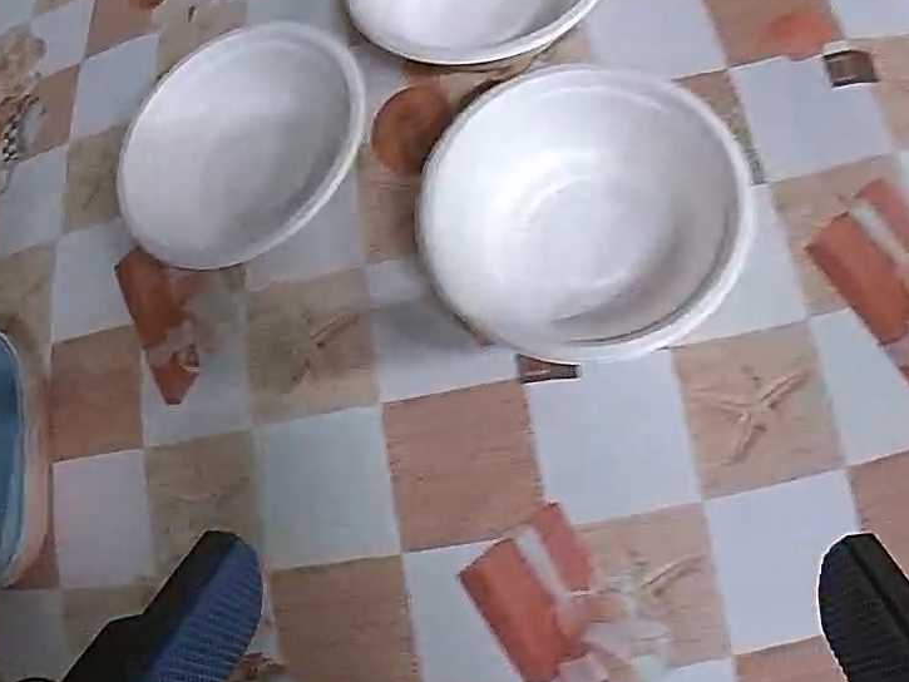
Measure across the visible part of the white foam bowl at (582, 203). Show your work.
Actual span ≈ 13.1 cm
Edges: (418, 215), (751, 215)
Apparent span = 751 - 418 = 333 px
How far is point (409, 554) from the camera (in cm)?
31.1
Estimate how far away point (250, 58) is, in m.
0.355
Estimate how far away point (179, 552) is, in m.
0.322
